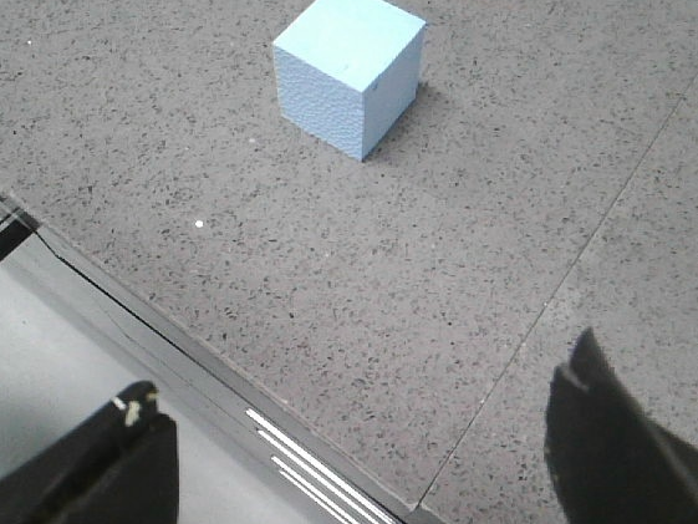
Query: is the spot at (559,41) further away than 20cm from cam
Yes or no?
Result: yes
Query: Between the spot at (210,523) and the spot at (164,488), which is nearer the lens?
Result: spot at (164,488)
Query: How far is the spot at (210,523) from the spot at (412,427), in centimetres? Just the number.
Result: 91.6
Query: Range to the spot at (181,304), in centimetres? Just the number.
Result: 31.6
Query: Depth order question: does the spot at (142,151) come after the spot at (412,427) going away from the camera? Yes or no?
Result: yes
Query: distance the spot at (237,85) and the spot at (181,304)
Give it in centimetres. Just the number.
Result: 14.9
